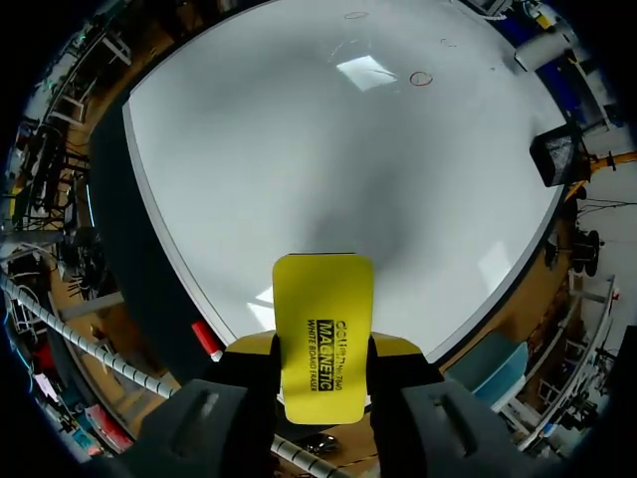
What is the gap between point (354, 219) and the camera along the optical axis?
17.8cm

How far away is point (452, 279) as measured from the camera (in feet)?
0.60

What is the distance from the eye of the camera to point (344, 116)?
0.18 meters

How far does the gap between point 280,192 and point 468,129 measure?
0.23m

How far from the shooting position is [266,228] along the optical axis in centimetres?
17.7

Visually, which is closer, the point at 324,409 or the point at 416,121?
the point at 324,409

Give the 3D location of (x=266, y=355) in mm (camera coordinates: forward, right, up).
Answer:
(76, -24, -46)

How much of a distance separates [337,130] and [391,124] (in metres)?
0.06

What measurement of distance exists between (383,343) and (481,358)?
1.33 meters

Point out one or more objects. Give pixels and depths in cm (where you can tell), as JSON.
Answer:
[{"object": "pen holder", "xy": [556, 155]}, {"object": "eraser", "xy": [323, 334], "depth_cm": 9.0}]

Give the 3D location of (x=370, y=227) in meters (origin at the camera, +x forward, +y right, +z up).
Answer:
(0.178, 0.040, 0.014)

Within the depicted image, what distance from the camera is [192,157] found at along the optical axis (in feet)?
0.57

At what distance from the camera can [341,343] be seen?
0.295 ft

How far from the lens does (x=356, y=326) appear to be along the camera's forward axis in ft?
0.30

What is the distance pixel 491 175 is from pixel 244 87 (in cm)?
30.1

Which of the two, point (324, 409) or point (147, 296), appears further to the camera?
point (147, 296)

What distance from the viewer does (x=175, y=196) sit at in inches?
6.89
